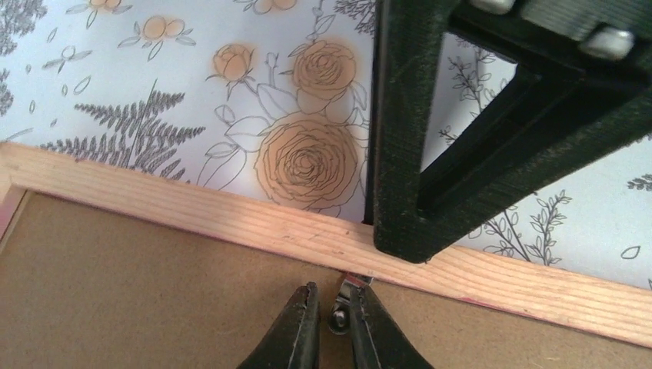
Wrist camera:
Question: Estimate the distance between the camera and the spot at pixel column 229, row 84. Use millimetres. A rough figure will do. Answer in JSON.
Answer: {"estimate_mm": 140}

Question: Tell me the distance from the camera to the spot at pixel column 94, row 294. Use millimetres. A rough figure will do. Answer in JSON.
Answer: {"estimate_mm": 107}

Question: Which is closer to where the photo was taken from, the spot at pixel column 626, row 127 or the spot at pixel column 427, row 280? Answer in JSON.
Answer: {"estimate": "spot at pixel column 626, row 127"}

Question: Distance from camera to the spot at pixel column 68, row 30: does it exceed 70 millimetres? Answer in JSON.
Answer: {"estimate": true}

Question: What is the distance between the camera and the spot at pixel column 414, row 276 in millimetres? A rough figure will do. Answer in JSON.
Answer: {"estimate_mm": 94}

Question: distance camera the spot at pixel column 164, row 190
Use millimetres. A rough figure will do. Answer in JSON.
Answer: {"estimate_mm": 107}

